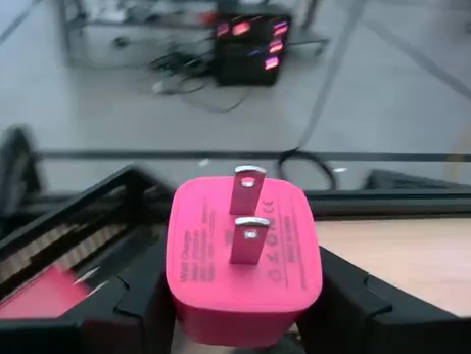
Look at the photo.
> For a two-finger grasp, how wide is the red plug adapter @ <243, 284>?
~3.4 cm
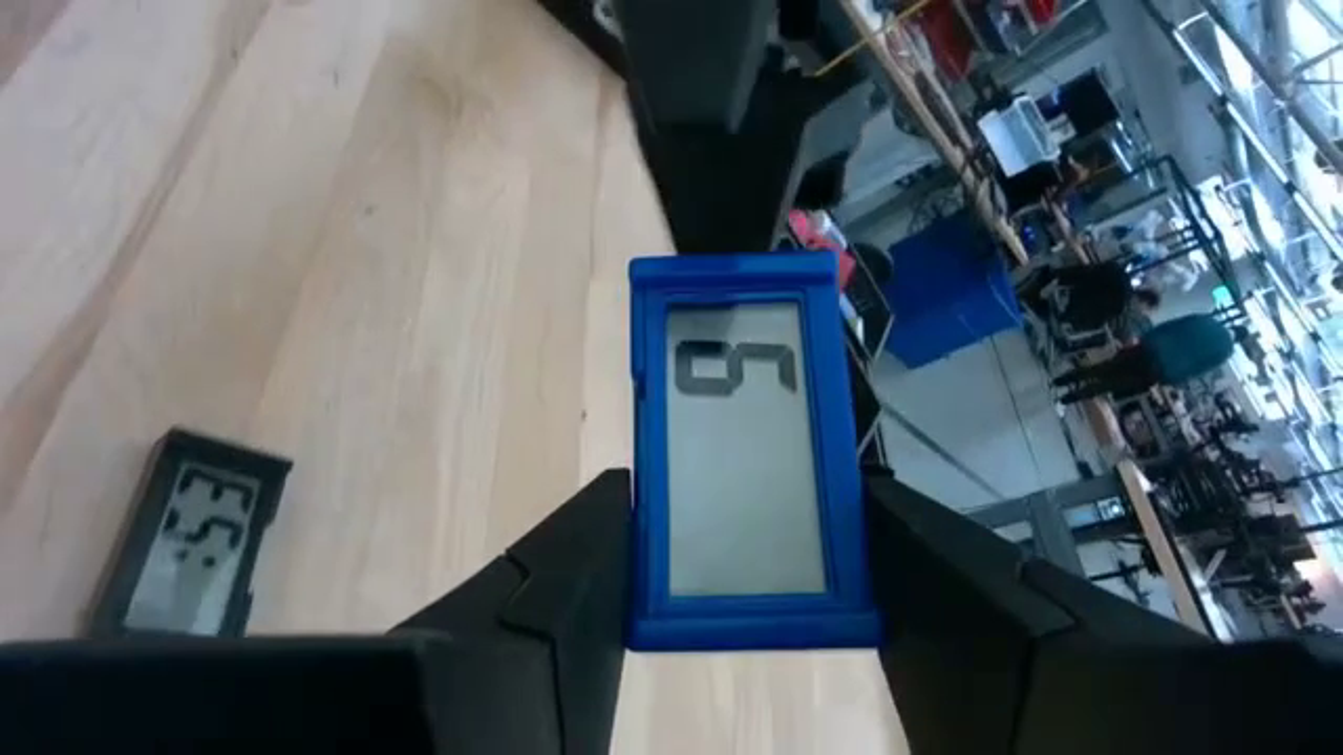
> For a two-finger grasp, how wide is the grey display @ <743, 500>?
~2.1 cm
